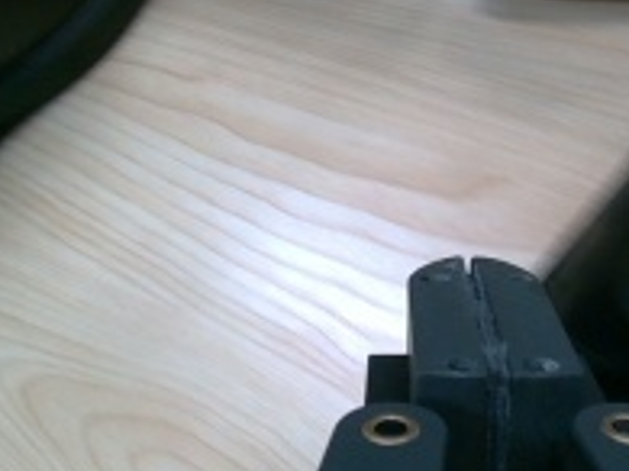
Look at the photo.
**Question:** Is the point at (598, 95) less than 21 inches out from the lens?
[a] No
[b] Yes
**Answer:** b

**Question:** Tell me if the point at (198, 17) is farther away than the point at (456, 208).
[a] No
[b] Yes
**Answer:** b

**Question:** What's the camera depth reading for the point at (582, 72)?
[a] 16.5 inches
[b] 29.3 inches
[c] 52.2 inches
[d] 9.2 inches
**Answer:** d

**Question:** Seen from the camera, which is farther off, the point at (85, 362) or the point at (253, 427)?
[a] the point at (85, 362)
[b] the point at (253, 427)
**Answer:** a

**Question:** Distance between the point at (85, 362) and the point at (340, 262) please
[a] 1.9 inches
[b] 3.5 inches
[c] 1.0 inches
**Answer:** b

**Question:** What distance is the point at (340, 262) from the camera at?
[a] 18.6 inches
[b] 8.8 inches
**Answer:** b

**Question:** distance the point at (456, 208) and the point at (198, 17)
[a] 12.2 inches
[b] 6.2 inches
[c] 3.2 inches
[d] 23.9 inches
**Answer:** b

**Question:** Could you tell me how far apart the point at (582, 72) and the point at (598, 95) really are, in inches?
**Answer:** 0.5 inches.

